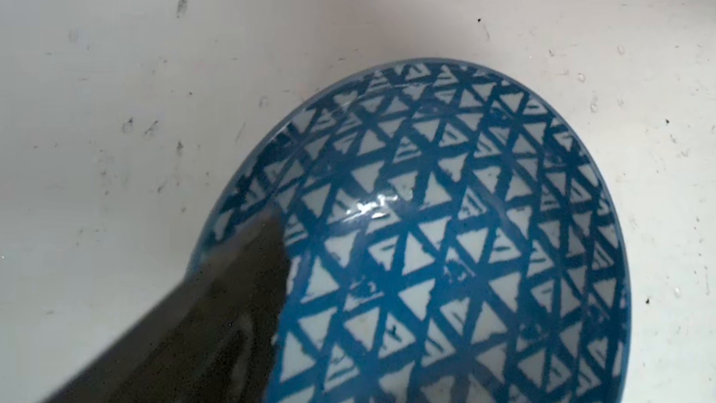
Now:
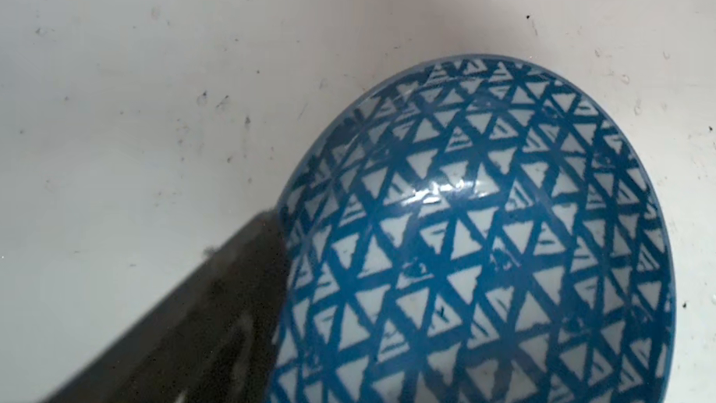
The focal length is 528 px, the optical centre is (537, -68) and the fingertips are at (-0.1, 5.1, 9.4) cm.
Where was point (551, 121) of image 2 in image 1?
[500, 123]
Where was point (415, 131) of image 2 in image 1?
[358, 143]
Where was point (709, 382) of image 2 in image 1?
[675, 376]
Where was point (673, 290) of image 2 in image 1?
[628, 285]
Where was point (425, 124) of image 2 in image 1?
[369, 135]
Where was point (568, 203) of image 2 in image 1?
[523, 206]
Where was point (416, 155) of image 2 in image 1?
[361, 168]
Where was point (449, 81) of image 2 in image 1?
[391, 88]
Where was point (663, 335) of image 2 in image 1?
[619, 332]
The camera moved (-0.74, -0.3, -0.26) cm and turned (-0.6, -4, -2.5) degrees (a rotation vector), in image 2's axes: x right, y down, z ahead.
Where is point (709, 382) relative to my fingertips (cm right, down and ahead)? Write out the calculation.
Match in image 1: (675, 376)
Lens distortion: small
With the camera's turn undone = (675, 376) rotated by (0.6, 4, 2.5) degrees = (694, 382)
Disparity in x = 694 − 709 = -15 px
Pixels from centre = 694 − 537 = 157 px
Depth = (focal length × move right − pixels from centre × move ahead) / disparity = (528 × (-0.74) − 157 × (-0.26)) / (-15) = (-390.72 − (-40.82)) / (-15) = -349.9 / (-15) = 23.3 cm
Right of the camera ≈ 7.6 cm
Down from the camera ≈ 18.6 cm
Offset = (right, down, depth) − fingertips = (7.6, 18.6, 23.3) − (-0.1, 5.1, 9.4) = (7.7, 13.5, 13.9) cm
Between the fingers? no
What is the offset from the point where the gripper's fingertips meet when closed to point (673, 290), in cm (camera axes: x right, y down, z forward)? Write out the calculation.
Match in image 1: (628, 285)
Lens distortion: small
With the camera's turn undone = (628, 285) rotated by (0.6, 4, 2.5) degrees = (650, 286)
Disparity in x = 650 − 673 = -23 px
Pixels from centre = 650 − 537 = 113 px
Depth = (focal length × move right − pixels from centre × move ahead) / disparity = (528 × (-0.74) − 113 × (-0.26)) / (-23) = (-390.72 − (-29.38)) / (-23) = -361.34 / (-23) = 15.7 cm
Right of the camera ≈ 4.1 cm
Down from the camera ≈ 10.0 cm
Offset = (right, down, depth) − fingertips = (4.1, 10.0, 15.7) − (-0.1, 5.1, 9.4) = (4.2, 4.9, 6.3) cm
Between the fingers? no
